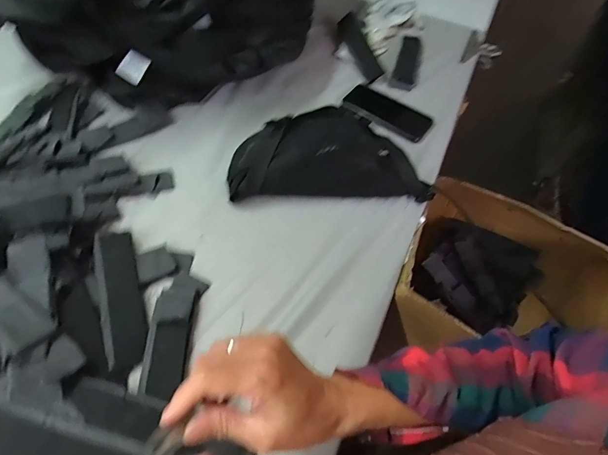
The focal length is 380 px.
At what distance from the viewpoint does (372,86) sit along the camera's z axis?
74.6 centimetres

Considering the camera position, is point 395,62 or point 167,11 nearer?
point 167,11

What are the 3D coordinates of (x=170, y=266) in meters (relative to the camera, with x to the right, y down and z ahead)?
(-0.179, 0.052, 0.509)

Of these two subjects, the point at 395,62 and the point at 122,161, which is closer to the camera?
the point at 122,161

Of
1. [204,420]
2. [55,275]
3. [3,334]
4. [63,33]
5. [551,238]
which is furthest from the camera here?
[551,238]

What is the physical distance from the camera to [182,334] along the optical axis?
1.495ft

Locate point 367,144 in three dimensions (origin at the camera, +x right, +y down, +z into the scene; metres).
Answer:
(0.097, -0.128, 0.588)

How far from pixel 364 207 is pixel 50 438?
446 millimetres

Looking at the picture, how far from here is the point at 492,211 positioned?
919 millimetres

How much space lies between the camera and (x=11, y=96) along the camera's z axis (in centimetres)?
73.7

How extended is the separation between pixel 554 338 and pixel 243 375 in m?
0.282

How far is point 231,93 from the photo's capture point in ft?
2.380

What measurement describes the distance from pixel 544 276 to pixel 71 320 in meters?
1.051

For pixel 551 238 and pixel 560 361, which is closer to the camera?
pixel 560 361

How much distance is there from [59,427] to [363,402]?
0.220m

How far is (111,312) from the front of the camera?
0.460 metres

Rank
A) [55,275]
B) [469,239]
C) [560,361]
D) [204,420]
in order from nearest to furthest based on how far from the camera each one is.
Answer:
[204,420] → [560,361] → [55,275] → [469,239]

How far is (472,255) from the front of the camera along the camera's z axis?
981 mm

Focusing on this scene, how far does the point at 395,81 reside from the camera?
0.750 metres

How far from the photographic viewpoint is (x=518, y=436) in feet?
0.823

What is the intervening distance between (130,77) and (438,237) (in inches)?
30.67

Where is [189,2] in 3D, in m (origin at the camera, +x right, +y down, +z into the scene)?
(-0.161, -0.315, 0.530)

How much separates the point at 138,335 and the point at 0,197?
263 mm
